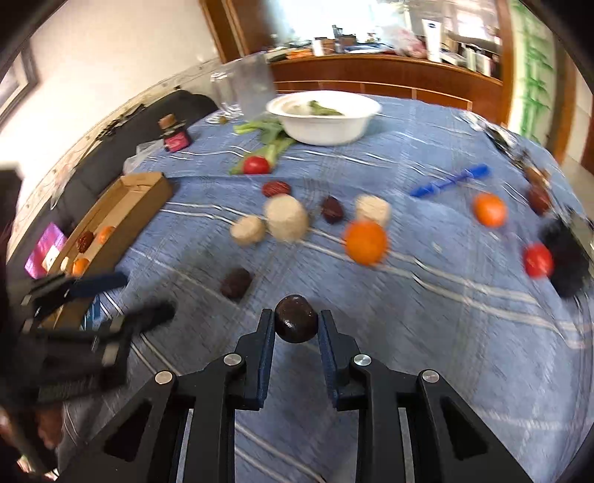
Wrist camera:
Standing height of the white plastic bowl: 5.5cm.
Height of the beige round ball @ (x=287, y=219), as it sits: 2.9cm.
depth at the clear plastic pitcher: 31.7cm.
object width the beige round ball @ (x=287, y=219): 3.2cm.
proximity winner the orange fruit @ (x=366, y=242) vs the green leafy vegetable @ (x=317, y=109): The orange fruit.
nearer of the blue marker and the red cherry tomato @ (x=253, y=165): The blue marker.
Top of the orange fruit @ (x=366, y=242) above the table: 2.3cm.
